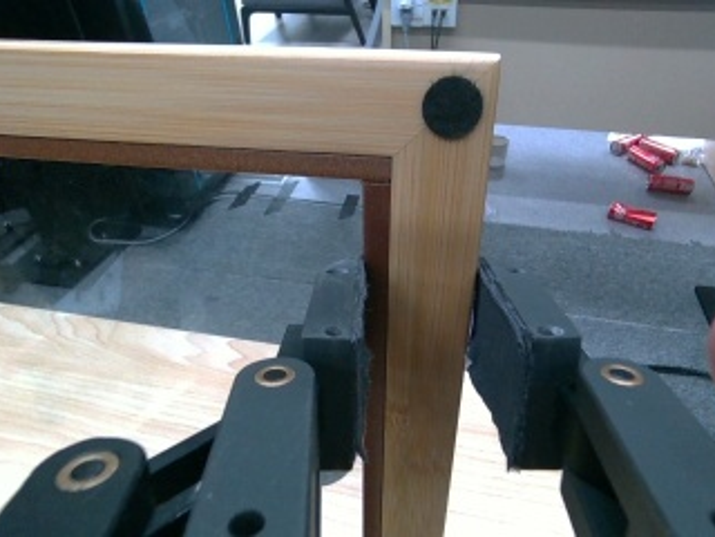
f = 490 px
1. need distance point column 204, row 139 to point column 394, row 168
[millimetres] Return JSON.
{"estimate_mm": 36}
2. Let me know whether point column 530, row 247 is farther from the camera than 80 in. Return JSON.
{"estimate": false}
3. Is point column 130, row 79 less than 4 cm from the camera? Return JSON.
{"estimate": false}
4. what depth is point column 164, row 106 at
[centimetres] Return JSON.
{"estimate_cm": 9.1}
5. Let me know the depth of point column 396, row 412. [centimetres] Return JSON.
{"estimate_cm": 11.3}
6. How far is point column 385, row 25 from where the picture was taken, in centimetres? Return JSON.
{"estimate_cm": 129.9}
